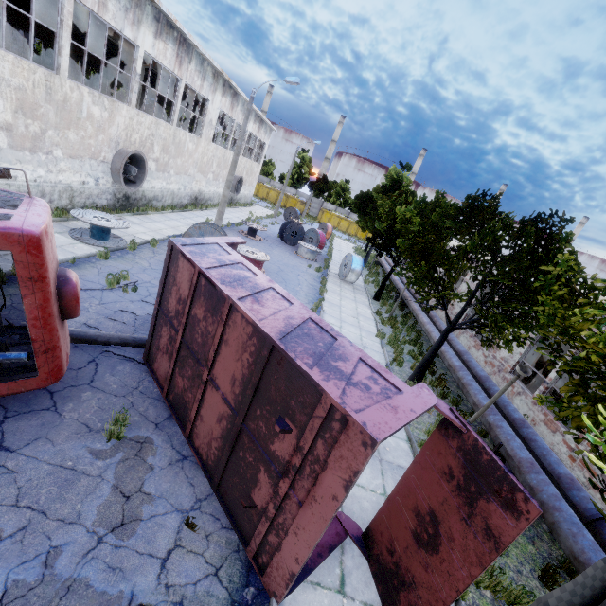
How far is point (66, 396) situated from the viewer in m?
5.75

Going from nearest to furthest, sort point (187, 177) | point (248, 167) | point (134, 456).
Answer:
1. point (134, 456)
2. point (187, 177)
3. point (248, 167)

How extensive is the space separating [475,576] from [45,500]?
18.3 ft

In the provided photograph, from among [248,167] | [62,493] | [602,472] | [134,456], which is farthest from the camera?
[248,167]

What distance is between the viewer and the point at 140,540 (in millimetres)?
4199

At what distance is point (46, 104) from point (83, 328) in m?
9.75

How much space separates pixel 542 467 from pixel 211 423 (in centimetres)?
843

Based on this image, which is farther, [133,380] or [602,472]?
[133,380]

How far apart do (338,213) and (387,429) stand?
191 feet

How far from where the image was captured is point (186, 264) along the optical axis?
5836 mm

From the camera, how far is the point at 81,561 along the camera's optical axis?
379 centimetres

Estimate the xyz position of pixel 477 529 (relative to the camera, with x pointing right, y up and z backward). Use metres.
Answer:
(2.02, -2.62, -3.50)

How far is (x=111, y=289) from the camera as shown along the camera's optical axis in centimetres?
965

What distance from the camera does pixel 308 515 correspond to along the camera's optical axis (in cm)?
362

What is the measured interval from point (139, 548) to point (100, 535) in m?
0.55

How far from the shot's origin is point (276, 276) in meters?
17.2

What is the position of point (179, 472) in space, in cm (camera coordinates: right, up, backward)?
(-214, -293, -525)

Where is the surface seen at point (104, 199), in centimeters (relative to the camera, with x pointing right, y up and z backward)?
(-1043, 545, -1593)

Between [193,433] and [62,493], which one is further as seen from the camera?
[193,433]

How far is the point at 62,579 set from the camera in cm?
359

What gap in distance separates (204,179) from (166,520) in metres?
26.4

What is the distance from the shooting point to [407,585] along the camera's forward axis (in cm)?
416

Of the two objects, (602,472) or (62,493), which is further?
(62,493)
